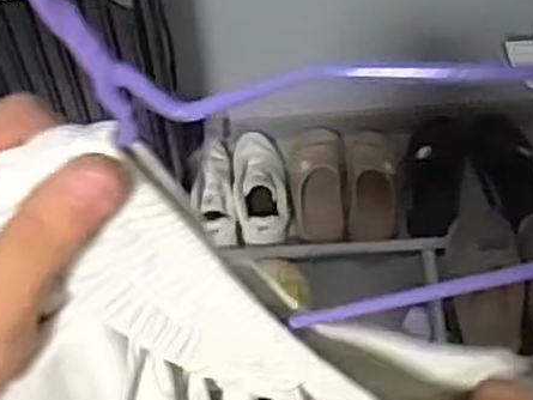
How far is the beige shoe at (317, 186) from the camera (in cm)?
183.8
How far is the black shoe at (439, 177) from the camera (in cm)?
185.9
